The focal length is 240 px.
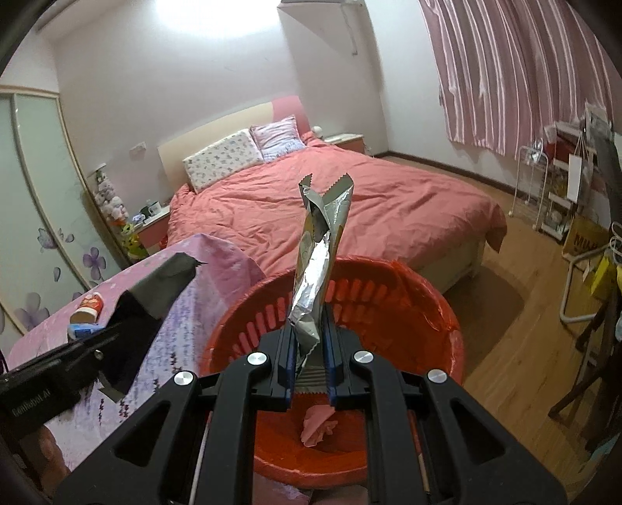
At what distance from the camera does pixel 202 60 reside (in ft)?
5.124

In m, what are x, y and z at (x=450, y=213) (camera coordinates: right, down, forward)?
(0.511, -0.146, 0.766)

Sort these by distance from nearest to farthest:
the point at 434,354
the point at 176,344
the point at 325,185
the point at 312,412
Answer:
the point at 434,354 → the point at 176,344 → the point at 312,412 → the point at 325,185

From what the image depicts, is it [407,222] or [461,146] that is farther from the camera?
[461,146]

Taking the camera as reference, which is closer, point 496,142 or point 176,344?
point 176,344

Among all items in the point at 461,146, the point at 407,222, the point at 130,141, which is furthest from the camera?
the point at 461,146

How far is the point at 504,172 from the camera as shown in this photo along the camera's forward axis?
5.153 ft

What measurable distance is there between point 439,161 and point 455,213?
1.950 metres

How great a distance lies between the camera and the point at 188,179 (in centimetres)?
195.7

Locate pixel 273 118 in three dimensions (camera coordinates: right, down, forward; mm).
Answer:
(-368, -1313, 2065)

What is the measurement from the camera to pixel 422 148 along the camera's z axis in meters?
2.397

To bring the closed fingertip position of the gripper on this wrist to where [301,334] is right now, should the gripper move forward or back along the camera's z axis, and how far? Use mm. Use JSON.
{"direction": "back", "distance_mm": 38}

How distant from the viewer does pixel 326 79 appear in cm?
215.0

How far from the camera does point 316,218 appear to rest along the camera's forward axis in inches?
5.24

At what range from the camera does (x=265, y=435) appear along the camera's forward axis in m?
0.216

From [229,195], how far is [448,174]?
215.0cm

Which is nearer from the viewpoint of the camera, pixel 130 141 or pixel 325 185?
pixel 325 185

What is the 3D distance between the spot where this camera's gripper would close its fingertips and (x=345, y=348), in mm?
48

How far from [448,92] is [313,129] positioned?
146.4 cm

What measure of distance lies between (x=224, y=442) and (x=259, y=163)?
7.101ft

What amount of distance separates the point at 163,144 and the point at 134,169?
1.257ft

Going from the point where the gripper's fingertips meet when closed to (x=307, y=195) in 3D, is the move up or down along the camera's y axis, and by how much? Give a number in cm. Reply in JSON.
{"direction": "up", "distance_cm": 7.2}

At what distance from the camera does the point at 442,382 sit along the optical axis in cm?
5.8

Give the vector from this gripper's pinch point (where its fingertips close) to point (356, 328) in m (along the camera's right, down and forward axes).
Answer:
(0.072, 0.087, 0.244)

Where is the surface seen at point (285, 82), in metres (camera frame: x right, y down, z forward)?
(-0.268, -1.754, 2.006)

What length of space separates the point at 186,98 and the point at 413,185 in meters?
2.125

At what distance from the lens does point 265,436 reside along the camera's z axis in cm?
21.3
